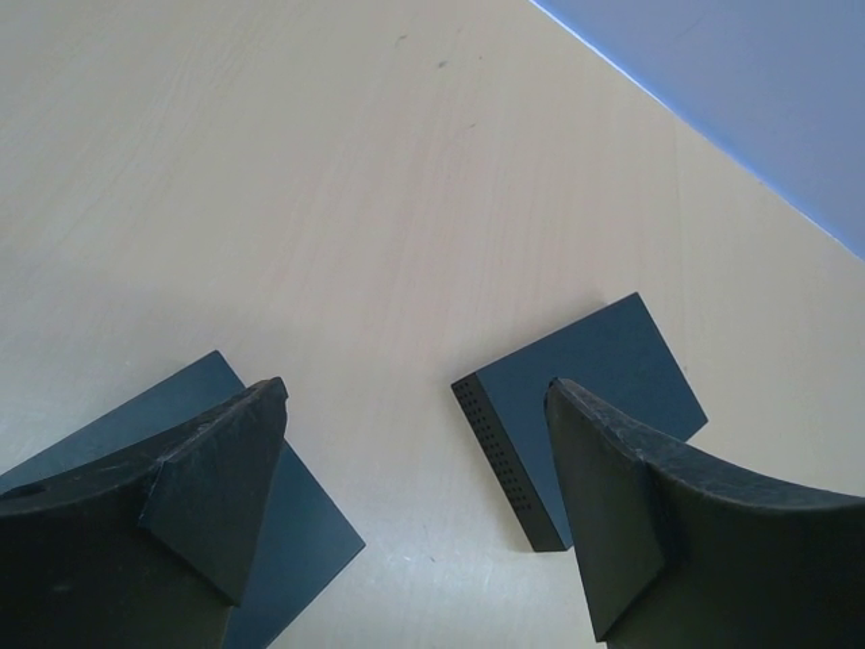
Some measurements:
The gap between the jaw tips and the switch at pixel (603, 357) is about 0.20 m.
